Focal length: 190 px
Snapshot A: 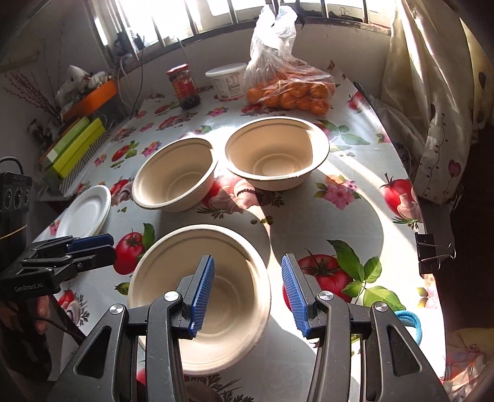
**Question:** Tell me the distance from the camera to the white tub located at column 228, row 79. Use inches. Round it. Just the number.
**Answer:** 17

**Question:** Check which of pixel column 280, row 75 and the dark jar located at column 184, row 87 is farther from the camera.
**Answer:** dark jar located at column 184, row 87

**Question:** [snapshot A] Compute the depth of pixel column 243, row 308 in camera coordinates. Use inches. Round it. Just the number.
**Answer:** 6

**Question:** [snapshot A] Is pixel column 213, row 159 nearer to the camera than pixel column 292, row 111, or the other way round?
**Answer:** pixel column 213, row 159

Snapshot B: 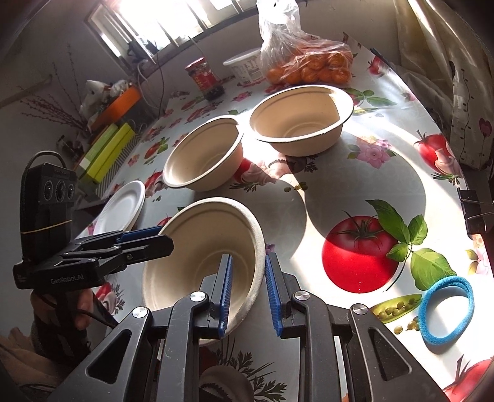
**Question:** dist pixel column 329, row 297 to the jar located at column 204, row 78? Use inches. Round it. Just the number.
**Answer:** 23

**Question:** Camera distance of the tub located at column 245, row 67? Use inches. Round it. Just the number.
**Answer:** 16

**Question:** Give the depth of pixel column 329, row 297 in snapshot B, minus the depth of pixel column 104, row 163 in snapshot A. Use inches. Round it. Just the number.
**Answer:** -13

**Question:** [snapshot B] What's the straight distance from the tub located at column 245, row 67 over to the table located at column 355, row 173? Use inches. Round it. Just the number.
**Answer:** 16

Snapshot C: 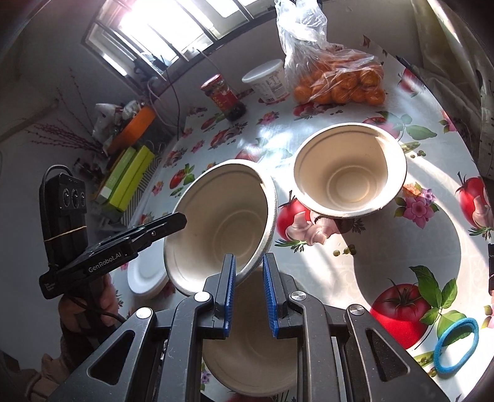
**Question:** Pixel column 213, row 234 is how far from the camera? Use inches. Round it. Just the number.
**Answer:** 8

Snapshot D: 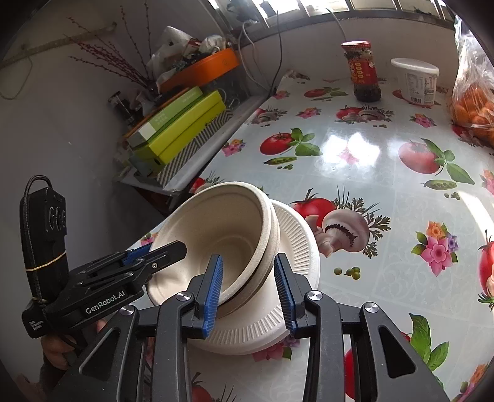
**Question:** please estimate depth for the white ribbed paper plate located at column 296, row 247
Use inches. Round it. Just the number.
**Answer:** 7

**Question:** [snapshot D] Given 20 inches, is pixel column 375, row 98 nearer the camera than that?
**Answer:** yep

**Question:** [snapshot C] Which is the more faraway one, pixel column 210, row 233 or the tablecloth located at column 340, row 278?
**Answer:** pixel column 210, row 233

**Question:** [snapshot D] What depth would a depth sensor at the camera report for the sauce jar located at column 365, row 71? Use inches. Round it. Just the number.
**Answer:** 10

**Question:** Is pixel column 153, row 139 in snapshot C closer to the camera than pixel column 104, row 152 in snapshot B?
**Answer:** nope

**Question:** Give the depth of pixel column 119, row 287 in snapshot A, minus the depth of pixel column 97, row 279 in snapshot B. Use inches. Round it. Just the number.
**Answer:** 4

